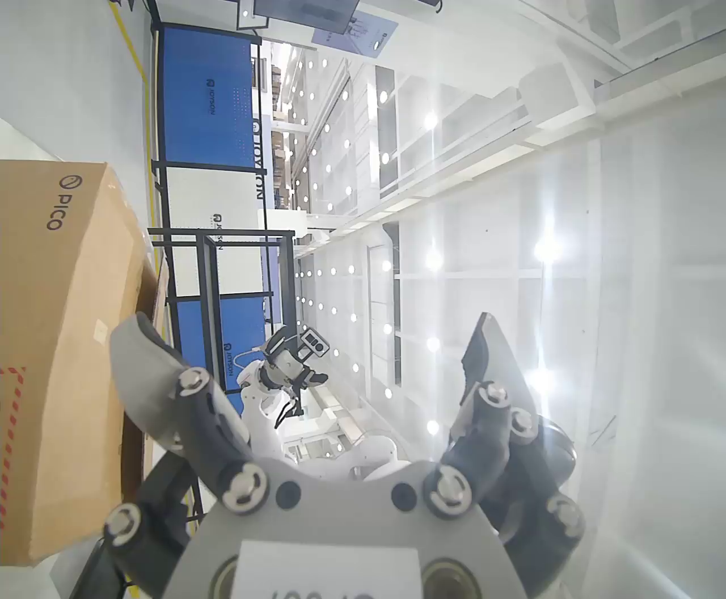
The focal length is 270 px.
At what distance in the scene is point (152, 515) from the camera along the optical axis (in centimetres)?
6.7

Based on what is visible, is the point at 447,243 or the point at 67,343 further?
the point at 447,243

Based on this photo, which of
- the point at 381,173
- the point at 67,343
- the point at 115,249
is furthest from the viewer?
the point at 381,173

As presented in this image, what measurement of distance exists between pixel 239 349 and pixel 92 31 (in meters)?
2.77

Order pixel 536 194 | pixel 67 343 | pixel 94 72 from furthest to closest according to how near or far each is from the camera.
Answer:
1. pixel 536 194
2. pixel 94 72
3. pixel 67 343

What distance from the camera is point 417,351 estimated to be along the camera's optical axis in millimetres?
5904

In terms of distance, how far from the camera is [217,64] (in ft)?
8.73

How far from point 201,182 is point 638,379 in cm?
509.0

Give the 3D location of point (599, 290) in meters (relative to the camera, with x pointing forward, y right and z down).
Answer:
(3.199, 3.124, -0.171)

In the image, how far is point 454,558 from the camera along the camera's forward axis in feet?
0.16

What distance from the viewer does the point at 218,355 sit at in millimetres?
1308

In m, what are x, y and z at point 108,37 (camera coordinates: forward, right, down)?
(1.621, -1.644, -1.839)

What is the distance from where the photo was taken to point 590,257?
330.1 cm

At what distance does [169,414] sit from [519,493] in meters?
0.10

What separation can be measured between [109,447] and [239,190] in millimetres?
3087

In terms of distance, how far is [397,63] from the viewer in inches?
111.59

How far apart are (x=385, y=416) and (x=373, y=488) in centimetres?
734.1

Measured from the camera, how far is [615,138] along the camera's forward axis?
270.8cm

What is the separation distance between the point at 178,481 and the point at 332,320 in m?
8.30

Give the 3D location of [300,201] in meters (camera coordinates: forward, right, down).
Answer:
(7.973, -1.363, -3.031)

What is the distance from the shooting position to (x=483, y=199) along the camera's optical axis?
184.11 inches

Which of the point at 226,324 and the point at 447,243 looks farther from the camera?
the point at 447,243

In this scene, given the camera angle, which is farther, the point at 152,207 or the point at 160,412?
the point at 152,207
